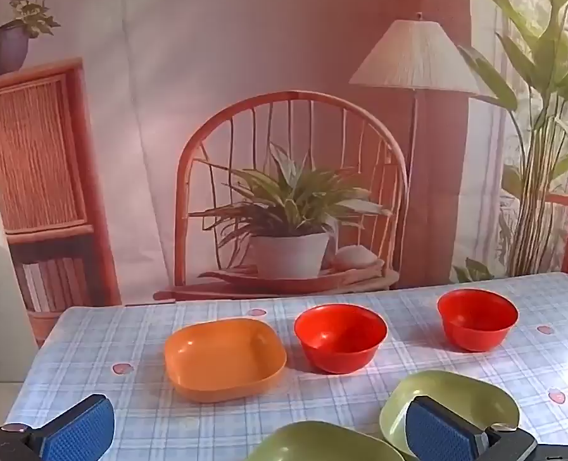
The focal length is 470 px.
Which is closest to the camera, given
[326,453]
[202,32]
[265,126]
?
[326,453]

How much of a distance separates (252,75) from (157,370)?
0.475 meters

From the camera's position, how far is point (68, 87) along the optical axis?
70.1 cm

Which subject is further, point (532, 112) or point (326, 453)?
point (532, 112)

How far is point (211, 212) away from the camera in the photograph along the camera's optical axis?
2.684ft

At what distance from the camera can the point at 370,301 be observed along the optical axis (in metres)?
0.749

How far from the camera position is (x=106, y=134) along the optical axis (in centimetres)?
74.2

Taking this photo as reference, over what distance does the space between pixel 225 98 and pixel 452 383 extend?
21.40 inches

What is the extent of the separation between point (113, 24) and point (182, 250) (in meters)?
0.417

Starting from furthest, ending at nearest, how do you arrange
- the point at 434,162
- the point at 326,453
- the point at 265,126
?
1. the point at 434,162
2. the point at 265,126
3. the point at 326,453

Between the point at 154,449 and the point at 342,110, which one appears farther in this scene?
the point at 342,110

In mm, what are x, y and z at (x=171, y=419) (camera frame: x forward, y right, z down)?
(500, -128, 214)

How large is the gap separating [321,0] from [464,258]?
57.0 centimetres

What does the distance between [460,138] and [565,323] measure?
1.237 ft

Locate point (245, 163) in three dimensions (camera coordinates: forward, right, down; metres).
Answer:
(0.792, -0.064, -0.113)

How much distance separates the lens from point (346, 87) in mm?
766

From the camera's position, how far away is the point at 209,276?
0.864 m

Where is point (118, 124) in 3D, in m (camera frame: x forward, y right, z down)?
(0.739, -0.269, -0.181)

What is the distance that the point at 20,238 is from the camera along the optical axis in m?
0.780

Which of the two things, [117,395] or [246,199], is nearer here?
[117,395]

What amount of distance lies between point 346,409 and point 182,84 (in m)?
0.547

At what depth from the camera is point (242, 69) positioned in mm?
737

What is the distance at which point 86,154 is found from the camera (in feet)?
2.449
